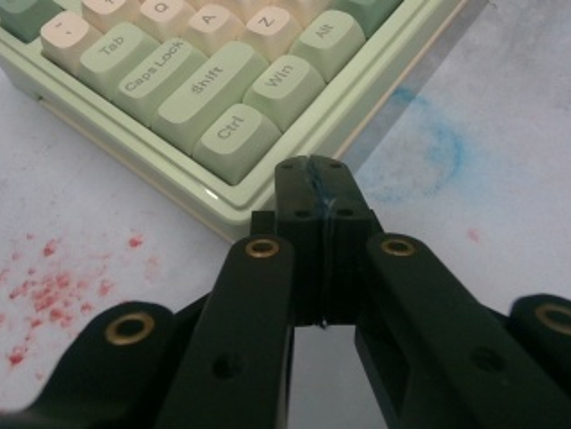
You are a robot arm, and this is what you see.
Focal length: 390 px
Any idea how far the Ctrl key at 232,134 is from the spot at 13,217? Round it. around 10 centimetres
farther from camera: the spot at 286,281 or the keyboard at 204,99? the keyboard at 204,99
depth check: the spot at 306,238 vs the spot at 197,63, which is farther the spot at 197,63
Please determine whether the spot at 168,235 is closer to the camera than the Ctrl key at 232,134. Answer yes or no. no
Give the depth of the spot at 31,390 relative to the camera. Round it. around 12 centimetres
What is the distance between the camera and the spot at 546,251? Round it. around 12 centimetres
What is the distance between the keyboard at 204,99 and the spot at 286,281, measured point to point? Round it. around 7 centimetres
